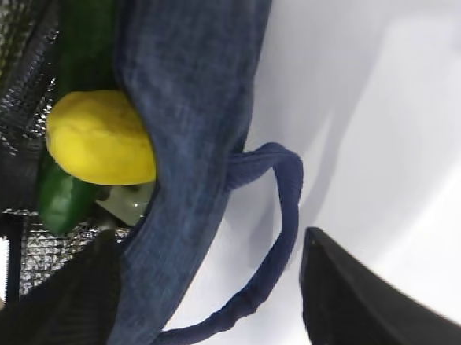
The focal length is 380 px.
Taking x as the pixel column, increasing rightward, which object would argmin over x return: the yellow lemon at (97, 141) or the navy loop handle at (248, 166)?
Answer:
the yellow lemon
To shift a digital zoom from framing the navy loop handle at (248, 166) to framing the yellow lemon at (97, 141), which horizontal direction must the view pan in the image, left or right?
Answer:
left
